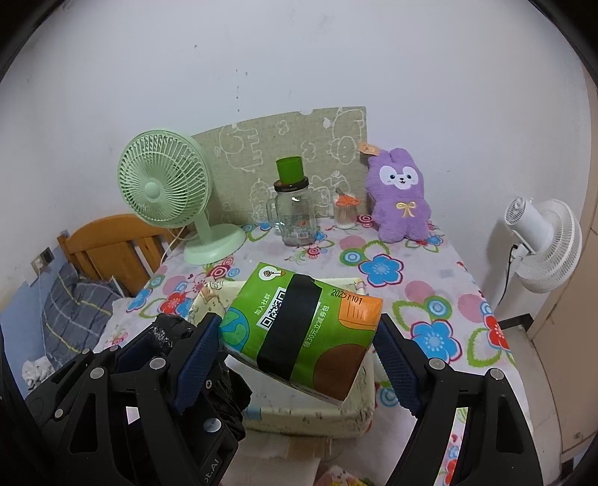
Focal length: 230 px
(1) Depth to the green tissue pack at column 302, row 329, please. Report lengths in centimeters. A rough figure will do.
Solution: Roughly 10 cm
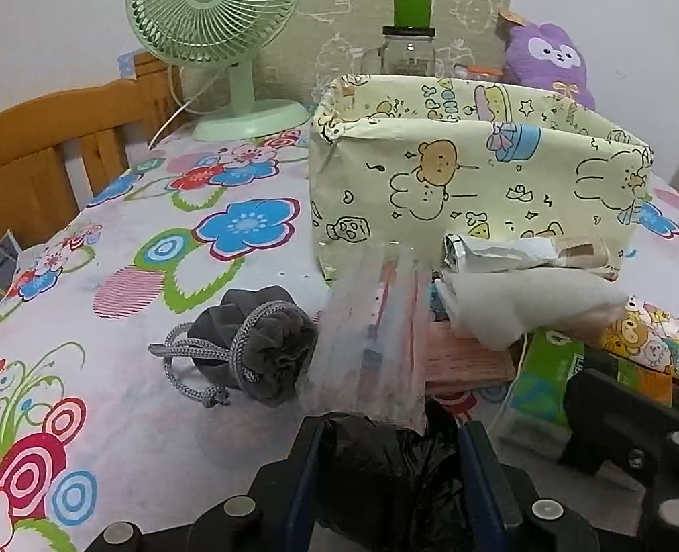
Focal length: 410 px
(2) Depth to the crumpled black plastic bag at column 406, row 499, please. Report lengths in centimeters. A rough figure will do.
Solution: Roughly 9 cm
